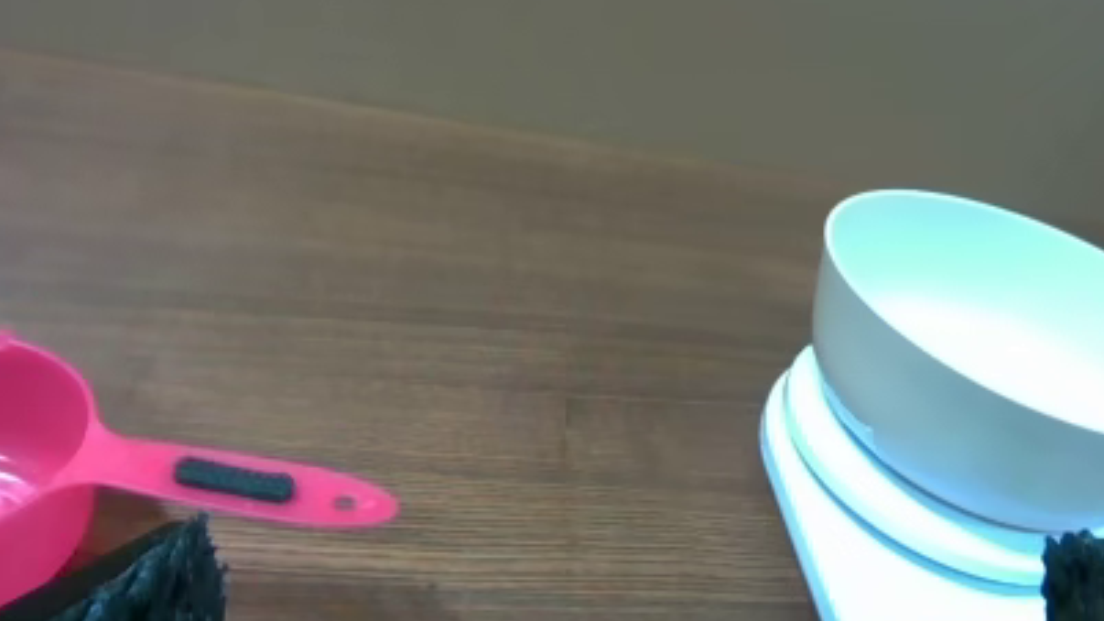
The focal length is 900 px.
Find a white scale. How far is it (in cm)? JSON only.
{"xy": [924, 575], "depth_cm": 31.3}
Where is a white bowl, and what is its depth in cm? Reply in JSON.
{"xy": [937, 309], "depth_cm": 41.4}
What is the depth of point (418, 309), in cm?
41.6
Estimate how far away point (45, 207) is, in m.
0.41
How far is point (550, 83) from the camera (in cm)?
61.1
